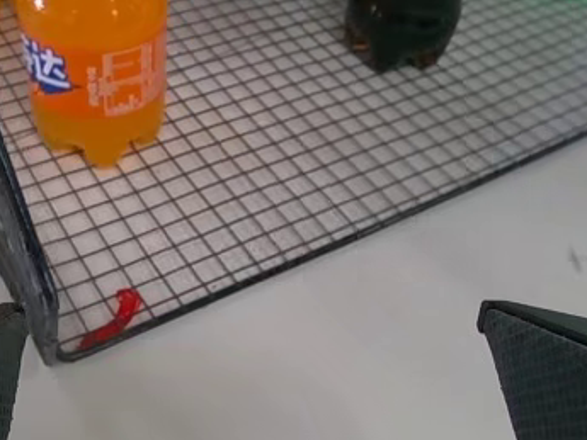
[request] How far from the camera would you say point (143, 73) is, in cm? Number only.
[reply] 28.7
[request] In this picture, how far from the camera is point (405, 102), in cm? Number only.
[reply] 37.2
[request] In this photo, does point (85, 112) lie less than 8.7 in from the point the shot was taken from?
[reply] Nope
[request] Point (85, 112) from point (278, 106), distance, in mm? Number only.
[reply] 109
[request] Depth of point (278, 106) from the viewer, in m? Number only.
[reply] 0.357
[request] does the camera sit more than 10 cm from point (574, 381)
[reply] Nope
